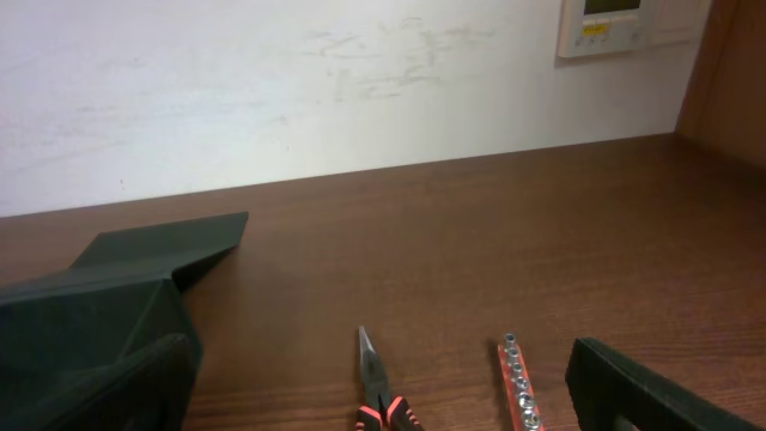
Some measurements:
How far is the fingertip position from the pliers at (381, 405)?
19.9 centimetres.

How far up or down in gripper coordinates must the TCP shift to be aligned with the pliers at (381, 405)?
Down: 16.1 centimetres.

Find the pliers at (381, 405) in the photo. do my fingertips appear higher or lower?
Higher.

